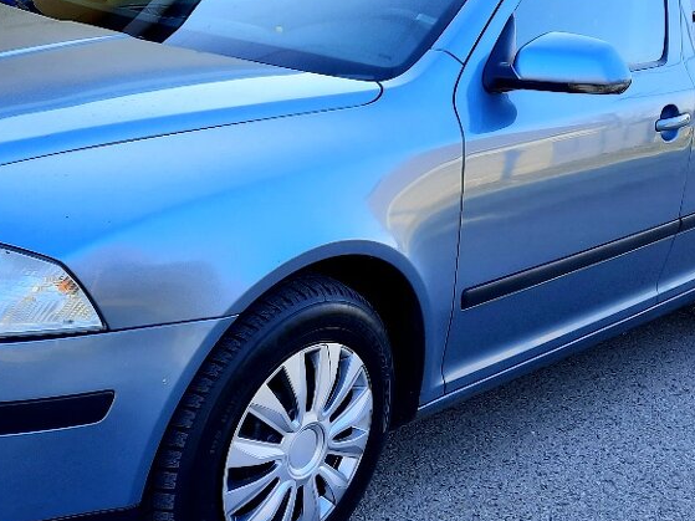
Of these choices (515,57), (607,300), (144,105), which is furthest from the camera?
(607,300)

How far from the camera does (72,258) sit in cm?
206

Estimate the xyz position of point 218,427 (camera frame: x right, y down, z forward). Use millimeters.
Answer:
(-258, 331, 2339)

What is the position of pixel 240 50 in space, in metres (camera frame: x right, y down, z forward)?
(-0.27, -0.53, 2.92)

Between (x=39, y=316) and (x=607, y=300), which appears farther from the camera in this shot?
(x=607, y=300)

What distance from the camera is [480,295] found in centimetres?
298

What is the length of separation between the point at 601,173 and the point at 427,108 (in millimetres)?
742

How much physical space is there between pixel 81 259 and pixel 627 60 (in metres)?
1.99

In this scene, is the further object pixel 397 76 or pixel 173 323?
pixel 397 76

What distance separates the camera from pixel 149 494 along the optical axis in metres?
2.31

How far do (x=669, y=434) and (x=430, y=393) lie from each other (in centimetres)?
114

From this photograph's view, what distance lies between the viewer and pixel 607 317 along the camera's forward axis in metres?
3.62

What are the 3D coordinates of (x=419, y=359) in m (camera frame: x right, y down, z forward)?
(0.17, 0.24, 2.88)

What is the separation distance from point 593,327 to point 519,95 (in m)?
0.89

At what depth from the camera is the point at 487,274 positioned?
2974mm

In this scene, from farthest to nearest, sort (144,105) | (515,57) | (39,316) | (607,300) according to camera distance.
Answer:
(607,300), (515,57), (144,105), (39,316)

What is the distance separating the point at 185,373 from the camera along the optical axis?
224 cm

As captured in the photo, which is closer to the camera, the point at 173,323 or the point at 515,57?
the point at 173,323

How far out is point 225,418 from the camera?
2.35 metres

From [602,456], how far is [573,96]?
1088 millimetres

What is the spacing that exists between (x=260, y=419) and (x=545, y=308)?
110 centimetres

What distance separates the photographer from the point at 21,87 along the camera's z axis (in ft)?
8.13

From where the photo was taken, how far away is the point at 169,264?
7.10 feet
